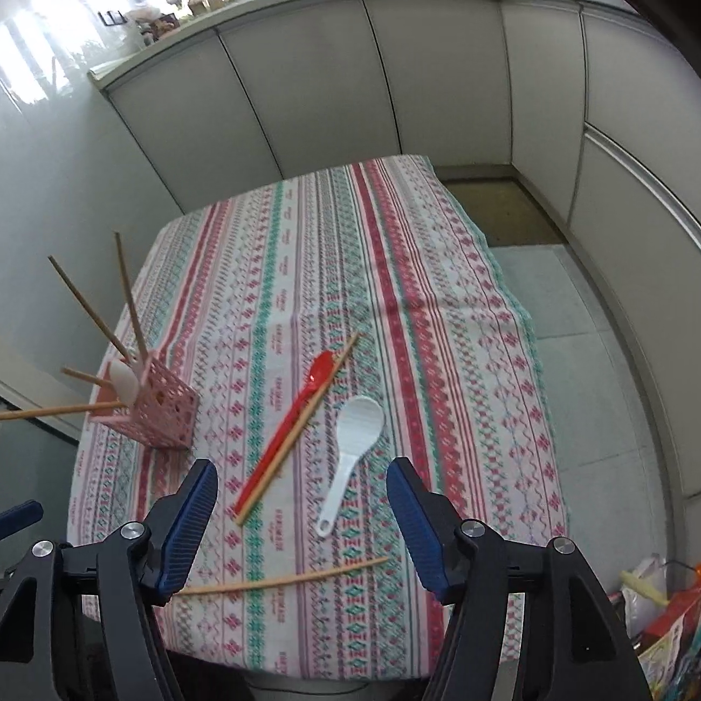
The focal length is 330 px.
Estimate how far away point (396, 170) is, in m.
0.520
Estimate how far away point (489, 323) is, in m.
0.318
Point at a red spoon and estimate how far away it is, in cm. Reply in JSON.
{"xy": [286, 429], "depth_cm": 33.4}
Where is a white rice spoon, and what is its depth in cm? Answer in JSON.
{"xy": [350, 448], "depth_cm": 30.9}
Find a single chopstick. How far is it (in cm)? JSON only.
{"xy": [286, 580], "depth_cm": 26.6}
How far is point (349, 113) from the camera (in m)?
0.759
